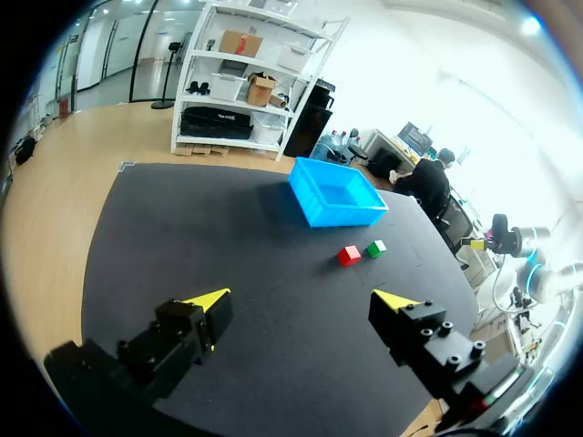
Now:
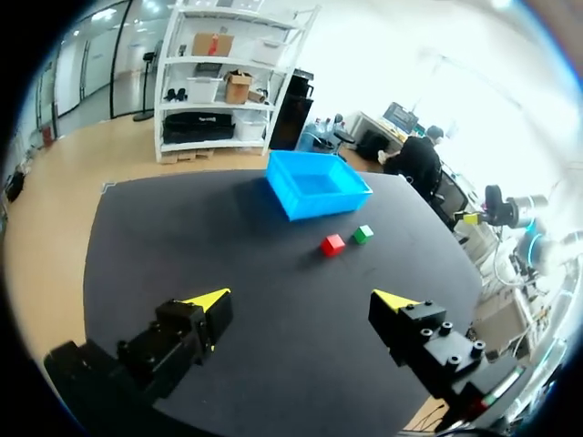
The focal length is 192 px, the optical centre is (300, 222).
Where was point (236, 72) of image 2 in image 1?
[261, 74]
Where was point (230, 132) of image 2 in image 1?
[247, 133]
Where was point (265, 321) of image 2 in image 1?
[279, 323]
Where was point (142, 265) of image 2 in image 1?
[155, 252]
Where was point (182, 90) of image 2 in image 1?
[205, 84]
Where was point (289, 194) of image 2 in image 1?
[311, 201]
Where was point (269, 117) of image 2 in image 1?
[287, 124]
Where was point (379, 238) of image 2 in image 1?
[389, 255]
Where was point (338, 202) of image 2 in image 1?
[356, 215]
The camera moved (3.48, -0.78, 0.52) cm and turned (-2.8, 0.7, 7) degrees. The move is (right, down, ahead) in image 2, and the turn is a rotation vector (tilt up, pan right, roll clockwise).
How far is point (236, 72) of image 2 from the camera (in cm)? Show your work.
Same point in image 1: (261, 74)
Lens distortion: too large to triangulate
Depth: about 118.6 cm
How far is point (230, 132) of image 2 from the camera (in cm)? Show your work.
Same point in image 1: (247, 133)
Lens distortion: too large to triangulate
Depth: about 162.0 cm
